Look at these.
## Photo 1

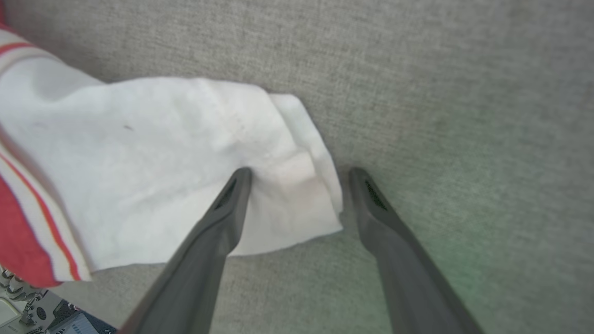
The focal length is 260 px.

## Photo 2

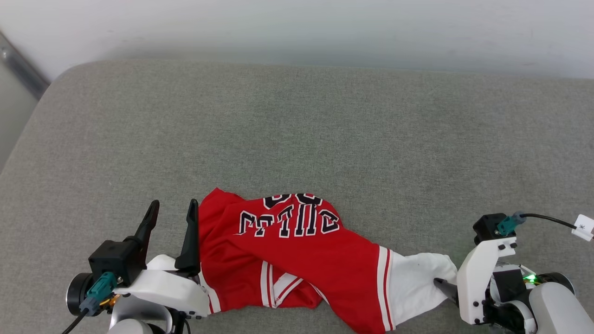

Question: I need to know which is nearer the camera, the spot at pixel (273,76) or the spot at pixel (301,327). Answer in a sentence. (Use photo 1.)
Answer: It looks like the spot at pixel (273,76) is nearer.

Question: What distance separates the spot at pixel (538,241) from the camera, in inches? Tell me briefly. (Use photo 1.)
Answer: 3.2 in or so.

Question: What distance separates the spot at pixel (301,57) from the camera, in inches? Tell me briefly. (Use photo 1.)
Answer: Approximately 3.2 in.

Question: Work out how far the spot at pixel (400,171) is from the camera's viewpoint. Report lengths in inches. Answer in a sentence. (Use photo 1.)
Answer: It's about 3.3 in away.

